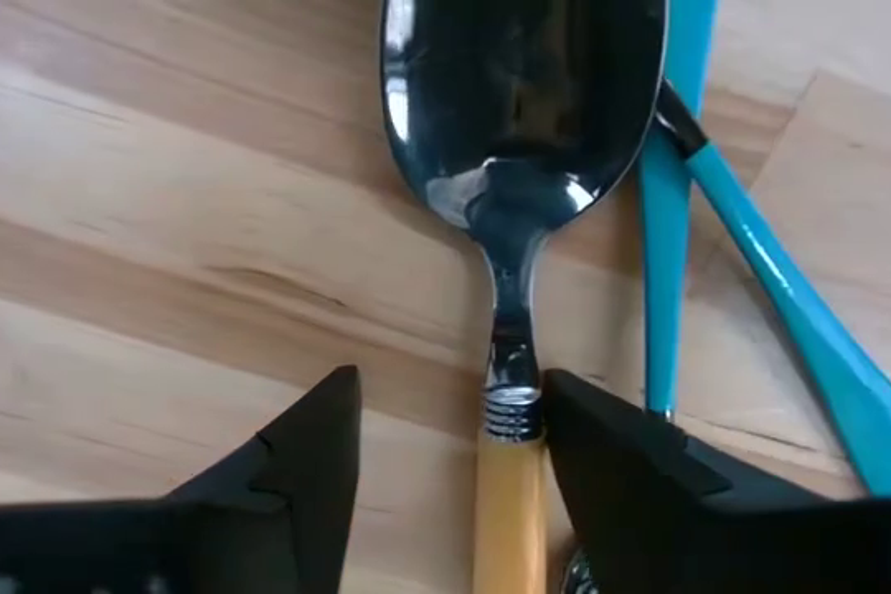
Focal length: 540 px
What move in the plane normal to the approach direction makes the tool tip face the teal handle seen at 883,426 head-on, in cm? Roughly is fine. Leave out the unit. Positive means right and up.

8, 0

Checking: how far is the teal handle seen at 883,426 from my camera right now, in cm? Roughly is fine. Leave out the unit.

10

